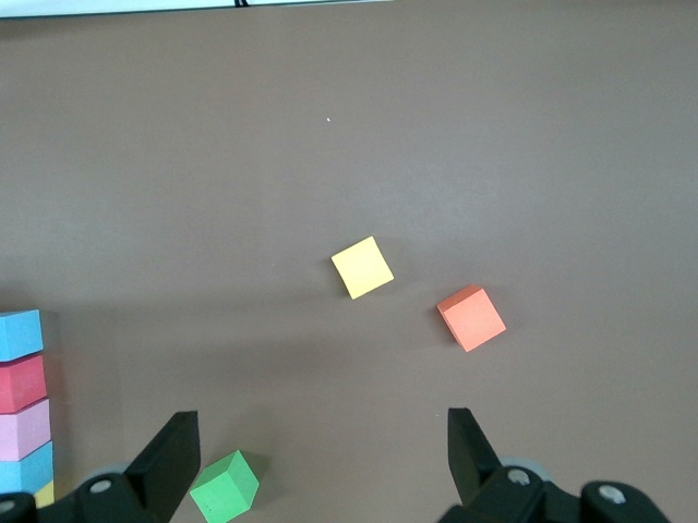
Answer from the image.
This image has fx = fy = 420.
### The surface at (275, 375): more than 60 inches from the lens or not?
No

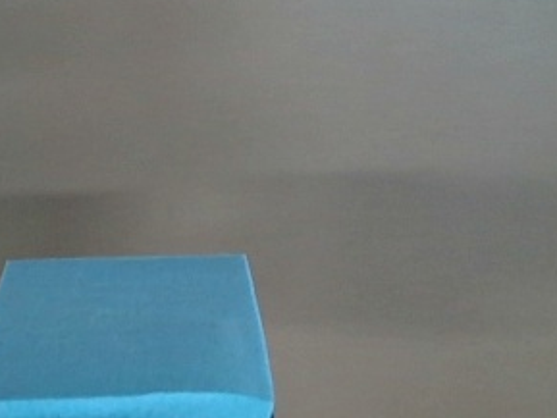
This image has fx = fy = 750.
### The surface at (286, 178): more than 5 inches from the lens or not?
Yes

